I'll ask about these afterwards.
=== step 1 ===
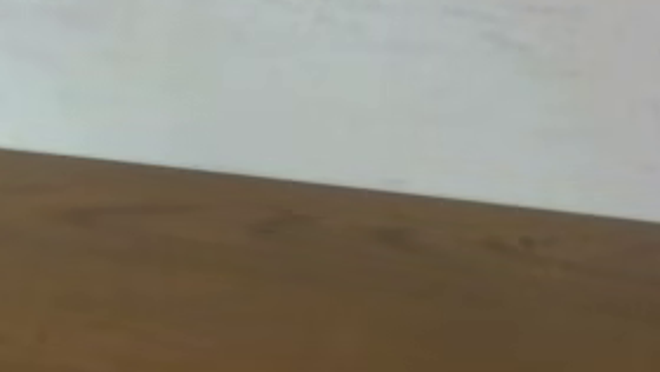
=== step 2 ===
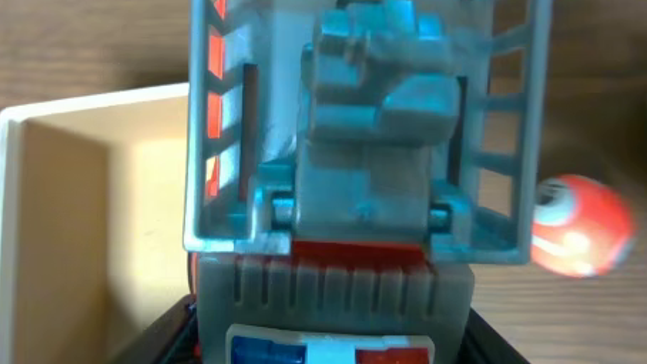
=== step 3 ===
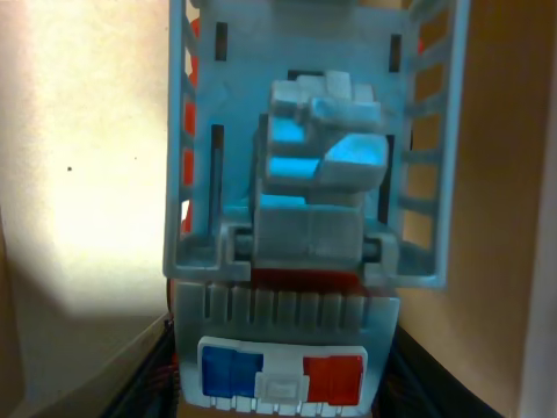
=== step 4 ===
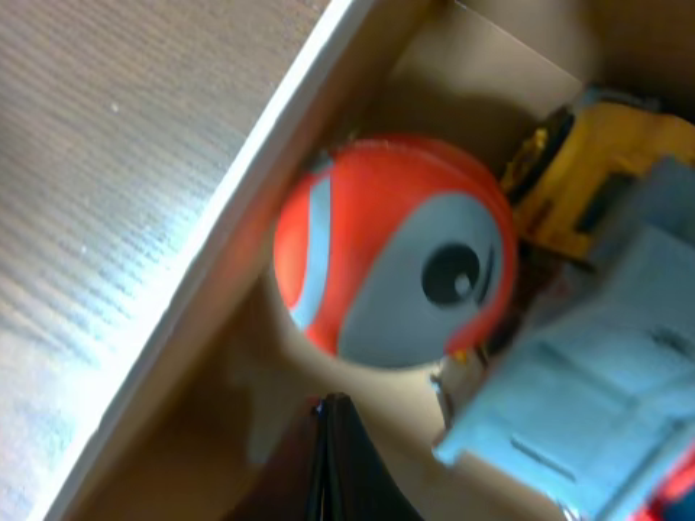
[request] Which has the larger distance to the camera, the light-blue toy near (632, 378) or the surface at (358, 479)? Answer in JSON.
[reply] {"answer": "light-blue toy near (632, 378)"}
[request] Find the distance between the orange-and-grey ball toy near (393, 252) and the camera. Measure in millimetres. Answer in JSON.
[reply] {"answer_mm": 95}
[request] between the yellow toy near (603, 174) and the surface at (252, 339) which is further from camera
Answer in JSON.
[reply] {"answer": "surface at (252, 339)"}
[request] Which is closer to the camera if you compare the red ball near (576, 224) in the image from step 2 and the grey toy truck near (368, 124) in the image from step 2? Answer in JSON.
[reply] {"answer": "grey toy truck"}
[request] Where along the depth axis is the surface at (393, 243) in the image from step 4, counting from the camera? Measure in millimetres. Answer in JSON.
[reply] {"answer_mm": 95}
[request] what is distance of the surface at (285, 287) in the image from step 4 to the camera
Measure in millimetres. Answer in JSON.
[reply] {"answer_mm": 105}
